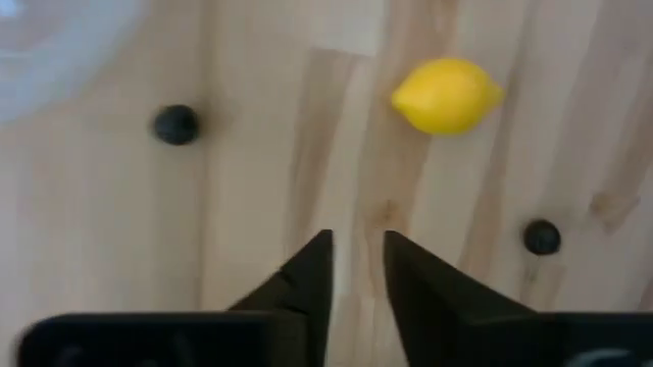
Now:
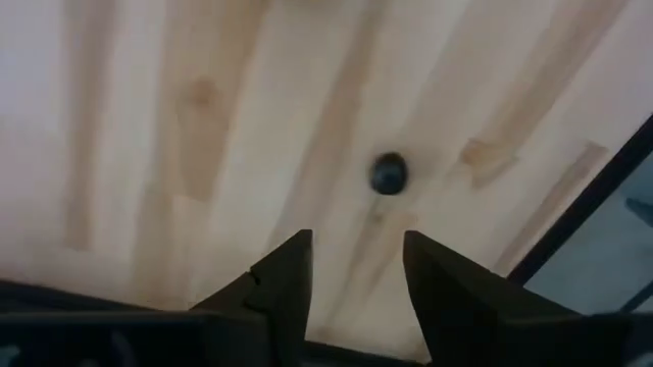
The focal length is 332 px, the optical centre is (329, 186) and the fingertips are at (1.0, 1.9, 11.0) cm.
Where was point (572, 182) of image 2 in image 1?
out of view
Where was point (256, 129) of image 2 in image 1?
[427, 228]
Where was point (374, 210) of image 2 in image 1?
[528, 270]
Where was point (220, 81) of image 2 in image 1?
[398, 198]
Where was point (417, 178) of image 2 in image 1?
[560, 234]
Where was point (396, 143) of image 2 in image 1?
[538, 209]
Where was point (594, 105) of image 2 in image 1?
out of view
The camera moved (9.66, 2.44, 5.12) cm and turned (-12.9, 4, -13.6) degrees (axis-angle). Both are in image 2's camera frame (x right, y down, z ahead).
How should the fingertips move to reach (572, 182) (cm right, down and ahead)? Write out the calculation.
Match in image 1: out of view, so can't triangulate
Estimated depth ≈ 24.5 cm
Right of the camera ≈ 18.2 cm
Down from the camera ≈ -0.3 cm
Offset = (right, down, depth) - fingertips = (18.2, -0.3, 24.5) - (1.0, 1.9, 11.0) = (17.2, -2.2, 13.5) cm
Between the fingers? no
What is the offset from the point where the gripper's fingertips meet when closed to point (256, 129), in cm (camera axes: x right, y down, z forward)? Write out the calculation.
Match in image 1: (427, 228)
Lens distortion: small
Without the rotation = (427, 228) rotated by (12.9, -4, 13.6) degrees = (398, 172)
Disparity in x = 398 - 256 = 142 px
Pixels from centre = 398 - 329 = 69 px
Depth = (focal length * move right - pixels from centre * move ahead) / disparity = (332 * 9.66 - 69 * 5.12) / 142 = (3207.12 - 353.28) / 142 = 2853.84 / 142 = 20.1 cm
Right of the camera = (x - centre x) * depth / focal length = (256 - 329) * 20.1 / 332 = -4.4 cm
Down from the camera = (y - centre y) * depth / focal length = (129 - 186) * 20.1 / 332 = -3.5 cm
Offset = (right, down, depth) - fingertips = (-4.4, -3.5, 20.1) - (1.0, 1.9, 11.0) = (-5.4, -5.4, 9.1) cm
Between the fingers? no
